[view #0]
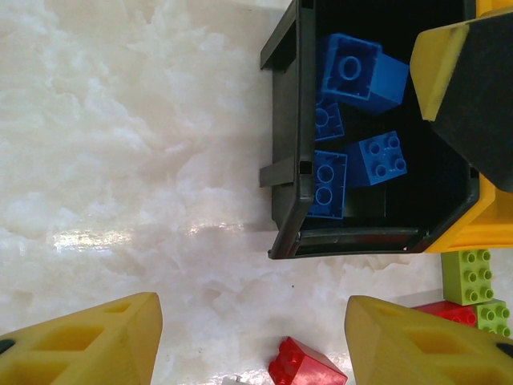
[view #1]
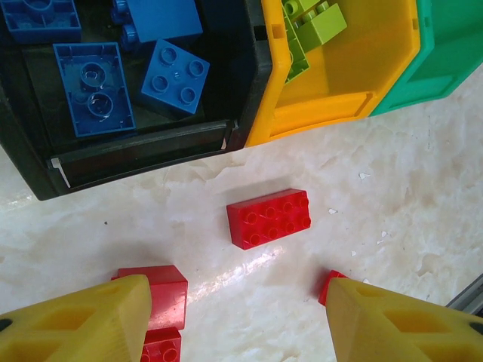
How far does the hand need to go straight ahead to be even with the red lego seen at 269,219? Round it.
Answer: Still 5 inches.
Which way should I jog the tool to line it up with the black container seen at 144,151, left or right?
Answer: left
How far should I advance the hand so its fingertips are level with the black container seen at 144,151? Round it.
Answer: The black container seen at 144,151: 3 inches.
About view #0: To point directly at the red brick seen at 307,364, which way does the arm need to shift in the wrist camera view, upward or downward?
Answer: Should be down.
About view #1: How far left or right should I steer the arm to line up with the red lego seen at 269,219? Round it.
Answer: Approximately 1 inch right.
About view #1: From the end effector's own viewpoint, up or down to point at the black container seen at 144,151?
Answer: Up, in its own frame.
